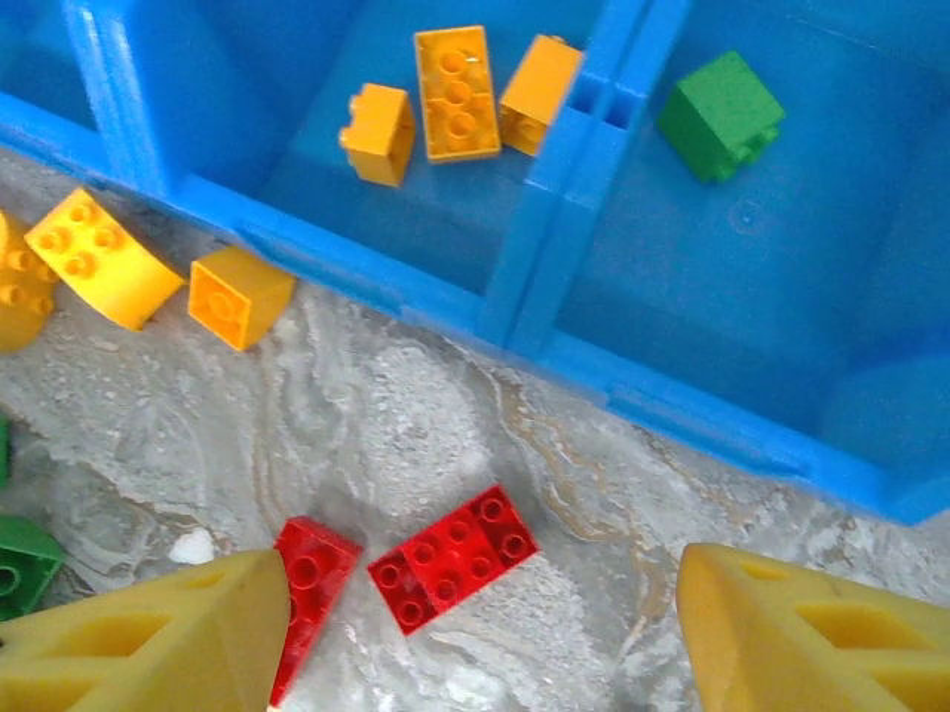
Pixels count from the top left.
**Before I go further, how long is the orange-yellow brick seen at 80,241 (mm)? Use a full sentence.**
At its longest, the orange-yellow brick seen at 80,241 measures roughly 58 millimetres.

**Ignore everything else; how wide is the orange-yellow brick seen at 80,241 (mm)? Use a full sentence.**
Edge to edge, the orange-yellow brick seen at 80,241 spans 32 millimetres.

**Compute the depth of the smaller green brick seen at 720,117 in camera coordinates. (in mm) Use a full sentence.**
The distance from the camera to the smaller green brick seen at 720,117 is 246 millimetres.

